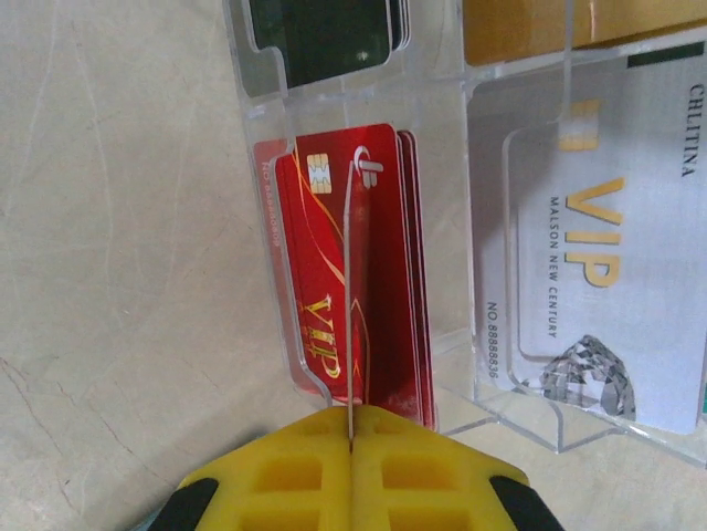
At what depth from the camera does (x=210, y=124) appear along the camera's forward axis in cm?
13.6

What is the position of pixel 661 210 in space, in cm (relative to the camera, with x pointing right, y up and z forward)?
(7.3, 1.3, 10.0)

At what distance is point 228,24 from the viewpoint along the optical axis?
0.434ft

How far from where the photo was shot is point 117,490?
14.8 centimetres

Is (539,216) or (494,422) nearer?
(539,216)

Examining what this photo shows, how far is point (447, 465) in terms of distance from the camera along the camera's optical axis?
0.223 feet

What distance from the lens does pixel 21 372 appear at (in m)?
0.129

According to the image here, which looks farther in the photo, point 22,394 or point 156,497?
point 156,497

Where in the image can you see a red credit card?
(349, 300)

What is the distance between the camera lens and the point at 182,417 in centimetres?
15.1

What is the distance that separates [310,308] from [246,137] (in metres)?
0.059

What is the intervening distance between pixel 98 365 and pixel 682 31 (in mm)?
175

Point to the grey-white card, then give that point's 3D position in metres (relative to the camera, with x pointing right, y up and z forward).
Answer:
(597, 254), at (0.064, 0.003, 0.110)

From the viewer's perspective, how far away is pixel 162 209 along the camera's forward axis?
0.445 feet

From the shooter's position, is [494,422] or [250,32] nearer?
[250,32]

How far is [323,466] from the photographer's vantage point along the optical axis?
6.7cm

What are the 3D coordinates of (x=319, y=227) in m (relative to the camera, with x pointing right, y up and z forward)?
(-0.007, 0.011, 0.118)

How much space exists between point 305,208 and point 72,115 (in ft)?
0.234

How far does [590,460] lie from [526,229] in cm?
20.5
